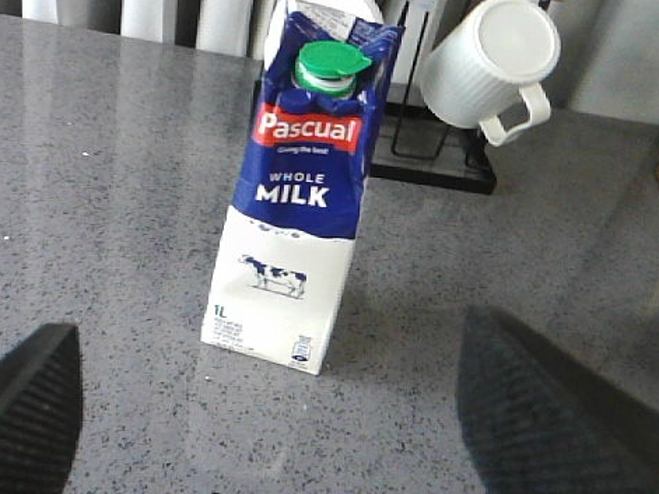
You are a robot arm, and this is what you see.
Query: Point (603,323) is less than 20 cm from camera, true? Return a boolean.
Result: false
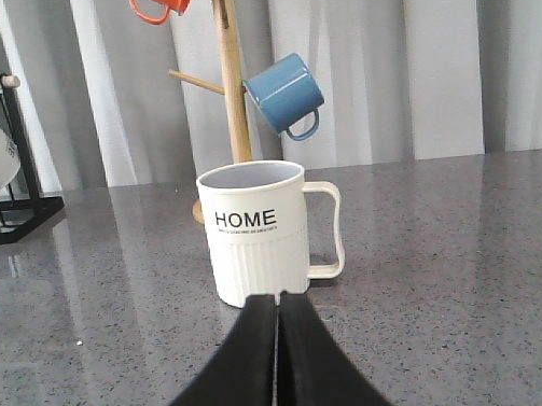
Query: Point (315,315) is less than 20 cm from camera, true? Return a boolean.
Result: true
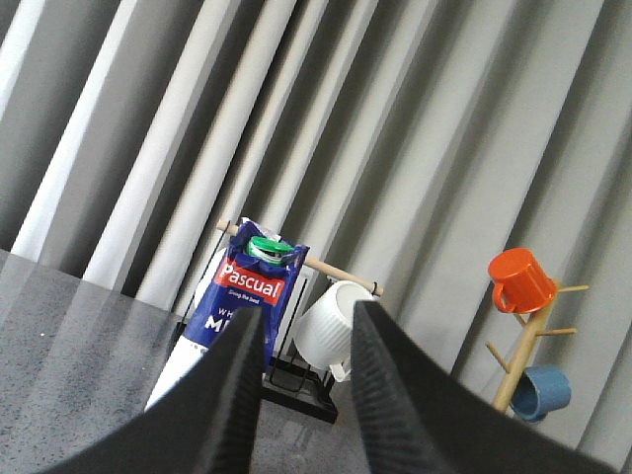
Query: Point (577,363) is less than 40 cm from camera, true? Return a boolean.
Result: false
